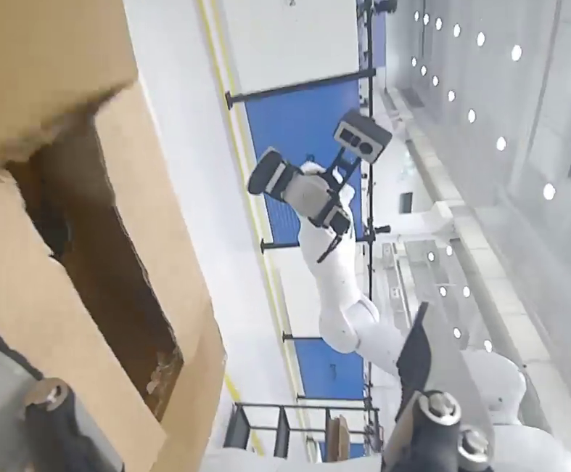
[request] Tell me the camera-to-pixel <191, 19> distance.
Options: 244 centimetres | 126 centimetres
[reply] 244 centimetres
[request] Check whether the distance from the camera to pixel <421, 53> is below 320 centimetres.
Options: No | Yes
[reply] No
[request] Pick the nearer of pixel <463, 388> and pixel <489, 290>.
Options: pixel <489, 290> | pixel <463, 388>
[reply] pixel <463, 388>
